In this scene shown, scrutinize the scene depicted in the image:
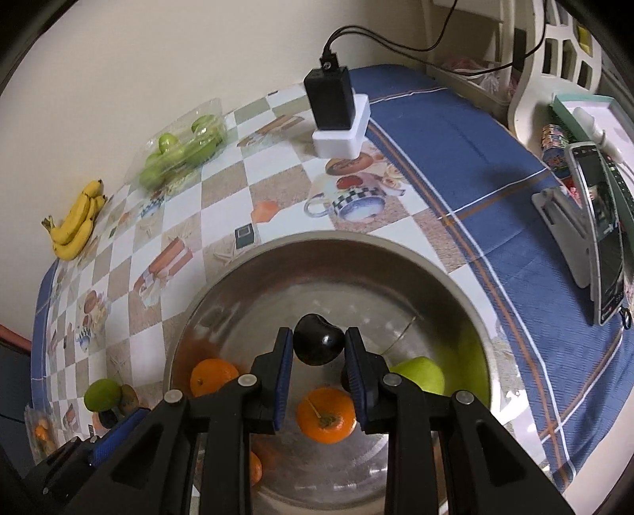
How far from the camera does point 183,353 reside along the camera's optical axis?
16.8 cm

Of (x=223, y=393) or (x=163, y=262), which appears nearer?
(x=223, y=393)

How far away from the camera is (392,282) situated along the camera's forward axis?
16.8cm

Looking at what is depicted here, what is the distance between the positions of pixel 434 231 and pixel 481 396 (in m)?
0.137

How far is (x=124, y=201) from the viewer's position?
364 mm

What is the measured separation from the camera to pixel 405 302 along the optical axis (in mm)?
165

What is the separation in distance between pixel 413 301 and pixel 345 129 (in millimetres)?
189

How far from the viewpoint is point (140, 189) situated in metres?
0.359

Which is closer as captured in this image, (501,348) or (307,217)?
(501,348)

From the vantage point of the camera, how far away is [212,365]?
15.7 cm

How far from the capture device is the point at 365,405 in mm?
72

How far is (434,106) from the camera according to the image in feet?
0.872

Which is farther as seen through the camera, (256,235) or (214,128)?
(214,128)

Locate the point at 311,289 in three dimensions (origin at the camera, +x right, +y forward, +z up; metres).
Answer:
(-0.003, 0.190, -0.013)

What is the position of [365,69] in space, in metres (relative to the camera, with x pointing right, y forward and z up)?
(0.104, 0.364, 0.421)

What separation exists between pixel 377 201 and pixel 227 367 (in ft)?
0.626

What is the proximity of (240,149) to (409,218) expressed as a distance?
256mm
